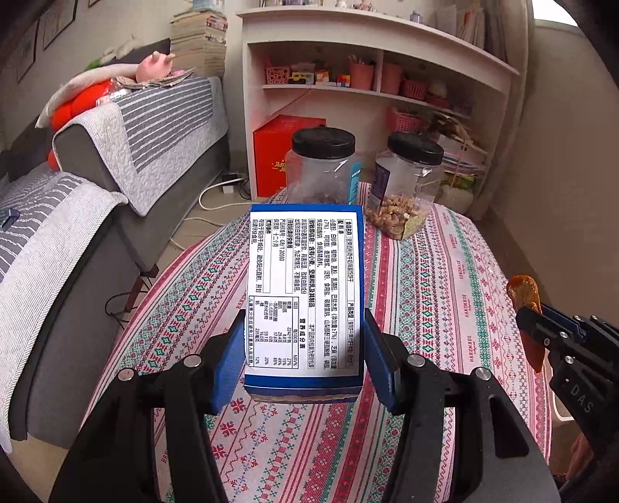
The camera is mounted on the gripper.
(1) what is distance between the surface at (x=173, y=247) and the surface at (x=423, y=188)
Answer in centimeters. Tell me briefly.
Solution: Between the surface at (x=173, y=247) and the surface at (x=423, y=188), the distance is 74.5cm.
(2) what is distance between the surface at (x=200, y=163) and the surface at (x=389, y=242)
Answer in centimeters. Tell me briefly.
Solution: Between the surface at (x=200, y=163) and the surface at (x=389, y=242), the distance is 78.9cm.
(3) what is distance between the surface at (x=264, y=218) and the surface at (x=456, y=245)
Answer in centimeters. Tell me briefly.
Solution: Between the surface at (x=264, y=218) and the surface at (x=456, y=245), the distance is 39.7cm.
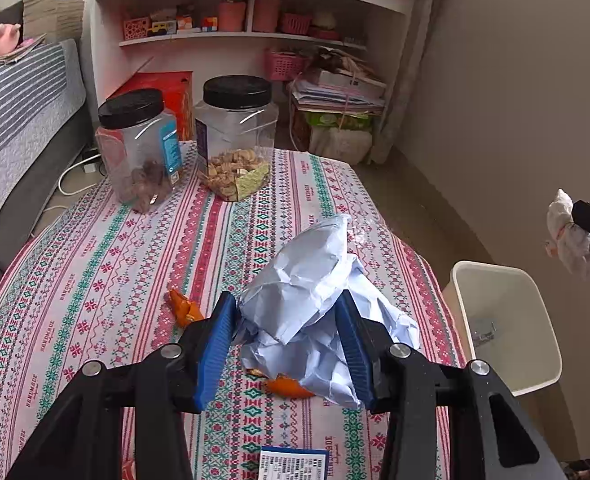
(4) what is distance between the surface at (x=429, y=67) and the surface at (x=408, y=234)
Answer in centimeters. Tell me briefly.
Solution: Between the surface at (x=429, y=67) and the surface at (x=408, y=234), the distance is 62.0cm.
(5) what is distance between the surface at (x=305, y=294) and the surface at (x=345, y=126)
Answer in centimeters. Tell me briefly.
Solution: Between the surface at (x=305, y=294) and the surface at (x=345, y=126), the distance is 91.0cm.
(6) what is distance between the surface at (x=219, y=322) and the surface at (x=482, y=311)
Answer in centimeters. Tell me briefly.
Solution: Between the surface at (x=219, y=322) and the surface at (x=482, y=311), the distance is 53.9cm.
